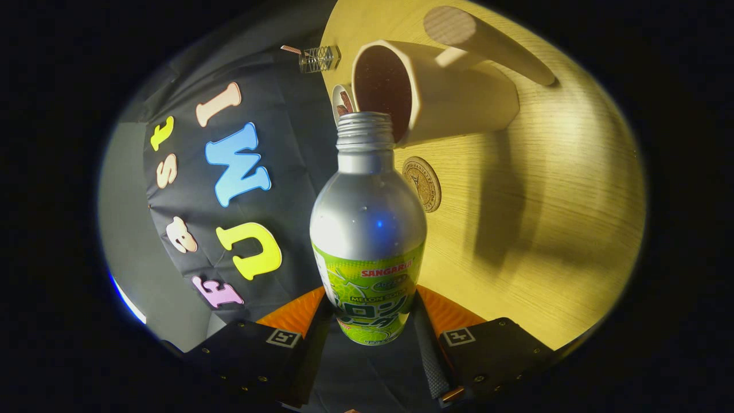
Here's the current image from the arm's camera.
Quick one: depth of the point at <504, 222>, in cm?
Around 18.2 cm.
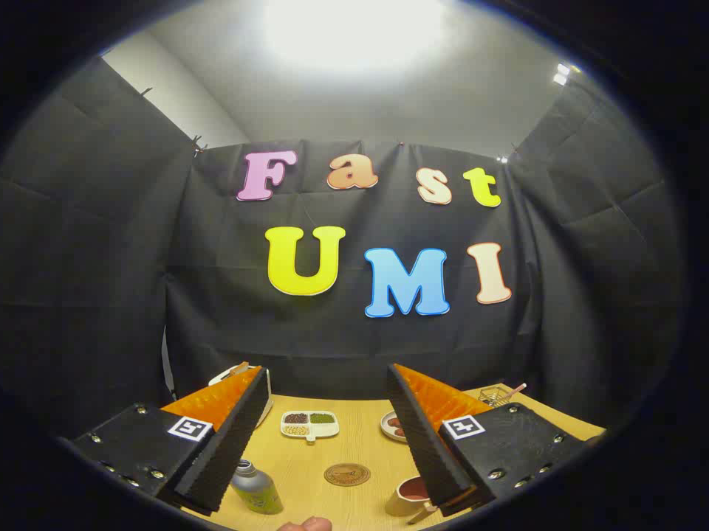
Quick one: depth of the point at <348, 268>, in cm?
Around 93.3 cm.
